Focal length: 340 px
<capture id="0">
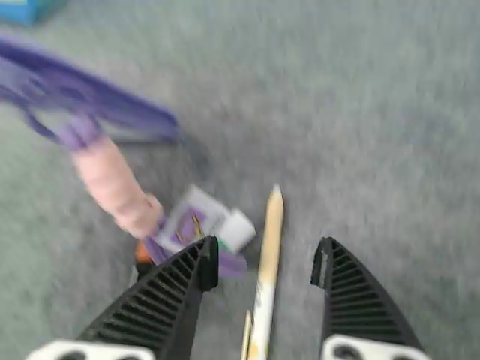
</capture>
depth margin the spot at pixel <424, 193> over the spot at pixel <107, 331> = 15.3 centimeters
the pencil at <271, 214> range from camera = 23.1 centimeters
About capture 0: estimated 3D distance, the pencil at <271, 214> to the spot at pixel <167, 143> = 11.1 centimeters
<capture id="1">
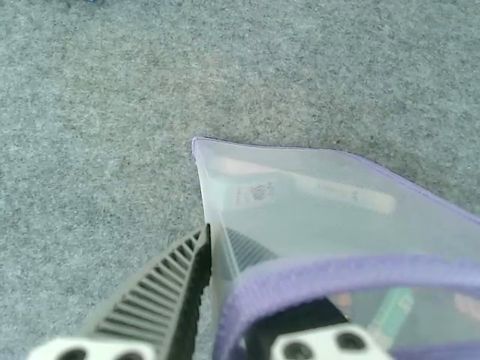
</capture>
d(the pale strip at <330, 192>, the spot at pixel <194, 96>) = 14.0 centimeters
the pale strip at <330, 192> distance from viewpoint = 26.0 centimeters
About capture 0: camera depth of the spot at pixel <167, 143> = 28.0 centimeters
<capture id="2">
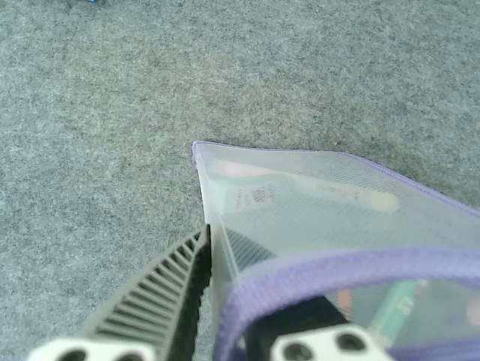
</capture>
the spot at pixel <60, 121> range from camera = 28.3 centimeters
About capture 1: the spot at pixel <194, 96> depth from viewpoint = 29.3 centimeters
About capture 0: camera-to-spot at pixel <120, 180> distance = 16.2 centimeters
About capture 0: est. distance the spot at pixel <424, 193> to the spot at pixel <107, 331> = 21.8 centimeters
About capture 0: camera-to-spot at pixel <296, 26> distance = 32.7 centimeters
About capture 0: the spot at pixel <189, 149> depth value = 27.4 centimeters
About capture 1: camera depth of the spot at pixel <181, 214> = 26.9 centimeters
